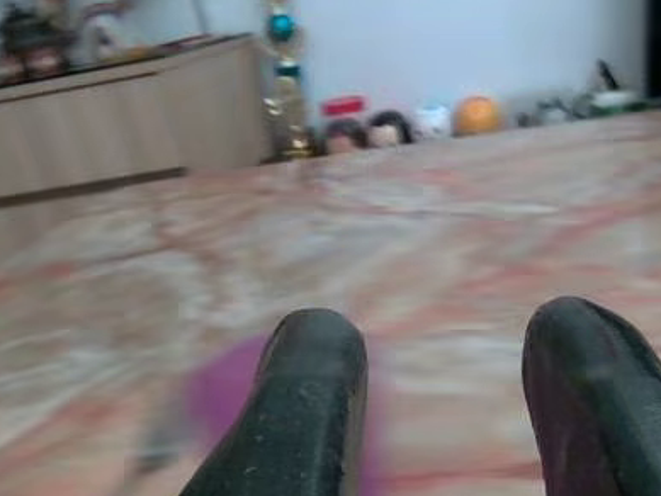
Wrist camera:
Q1. Estimate the true distance between pixel [485, 167] and pixel [612, 252]. In centimeters, please.
A1. 33.0cm

Q2. How far is pixel [597, 469] away from pixel [398, 265]? In centimeters, please.
A2. 49.3cm

Q3. Distance, pixel [102, 333] to pixel [593, 459]? In centimeters, please.
A3. 52.7cm

Q4. How far off is pixel [485, 167] from whoever took this picture? In centimeters, please.
A4. 81.2cm

Q5. Is pixel [593, 459] nearer than 2.7cm to the camera or not? (Y/N)
A5. N

Q6. Depth comparison between pixel [398, 265] and pixel [597, 469]: which is farther?
A6. pixel [398, 265]

